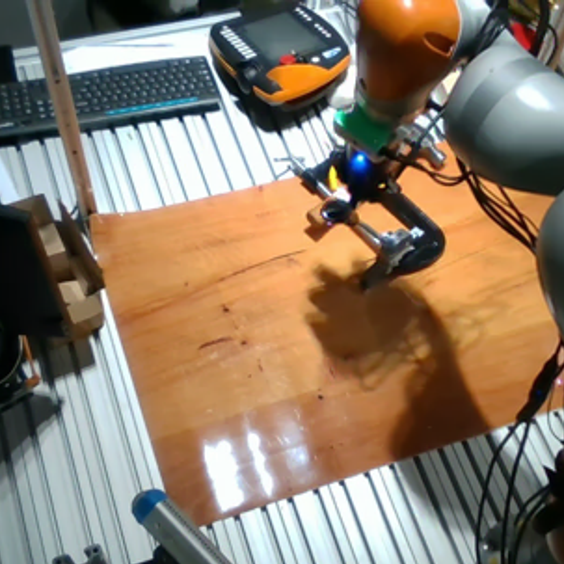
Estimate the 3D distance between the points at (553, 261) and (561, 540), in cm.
34.9
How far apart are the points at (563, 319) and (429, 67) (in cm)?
37.4
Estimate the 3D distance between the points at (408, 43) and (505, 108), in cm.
17.1
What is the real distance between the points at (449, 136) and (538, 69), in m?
0.119
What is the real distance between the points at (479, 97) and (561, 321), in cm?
25.7
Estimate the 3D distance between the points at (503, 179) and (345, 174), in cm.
45.7
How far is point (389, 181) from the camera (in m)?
1.284
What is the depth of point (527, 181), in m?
0.913
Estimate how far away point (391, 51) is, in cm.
99.9
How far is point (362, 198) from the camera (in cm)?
134.0
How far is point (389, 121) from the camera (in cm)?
113.1
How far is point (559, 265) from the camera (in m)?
0.799
